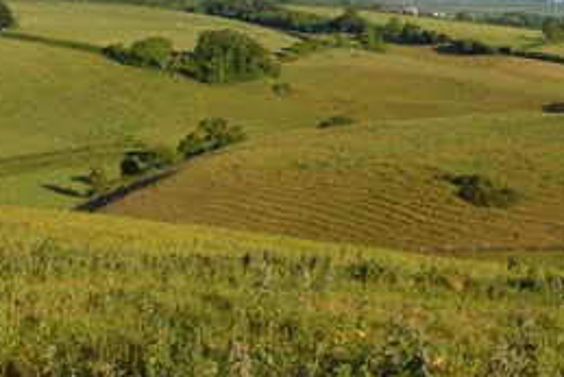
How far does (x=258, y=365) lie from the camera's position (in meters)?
7.45

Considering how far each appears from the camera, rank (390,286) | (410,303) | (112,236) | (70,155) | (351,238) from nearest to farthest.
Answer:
(410,303)
(390,286)
(112,236)
(351,238)
(70,155)

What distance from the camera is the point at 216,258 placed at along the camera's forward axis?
53.2ft

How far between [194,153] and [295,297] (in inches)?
2560

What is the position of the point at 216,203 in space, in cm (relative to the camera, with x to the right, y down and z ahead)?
(-389, 91, 5142)

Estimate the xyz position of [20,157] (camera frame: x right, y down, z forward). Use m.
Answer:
(-23.27, -2.74, 77.17)

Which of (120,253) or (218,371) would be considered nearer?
(218,371)

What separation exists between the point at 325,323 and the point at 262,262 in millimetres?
5009

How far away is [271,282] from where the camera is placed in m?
13.0

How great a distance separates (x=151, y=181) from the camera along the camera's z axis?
60.4 meters

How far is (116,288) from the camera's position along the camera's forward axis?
12008 millimetres

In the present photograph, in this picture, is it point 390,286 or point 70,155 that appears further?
point 70,155

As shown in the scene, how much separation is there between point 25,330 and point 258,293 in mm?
3621

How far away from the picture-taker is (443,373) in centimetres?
818

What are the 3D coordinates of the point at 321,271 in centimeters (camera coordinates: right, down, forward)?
(72, 150, 1539)

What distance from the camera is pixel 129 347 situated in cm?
855

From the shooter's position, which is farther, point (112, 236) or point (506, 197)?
point (506, 197)

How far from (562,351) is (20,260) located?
358 inches

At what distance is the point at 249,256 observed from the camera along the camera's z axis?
655 inches

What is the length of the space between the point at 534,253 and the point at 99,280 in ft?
101

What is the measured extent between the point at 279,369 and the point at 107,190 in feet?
196

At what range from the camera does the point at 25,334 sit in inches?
354

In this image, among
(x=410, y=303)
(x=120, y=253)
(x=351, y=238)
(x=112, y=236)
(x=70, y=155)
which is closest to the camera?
(x=410, y=303)
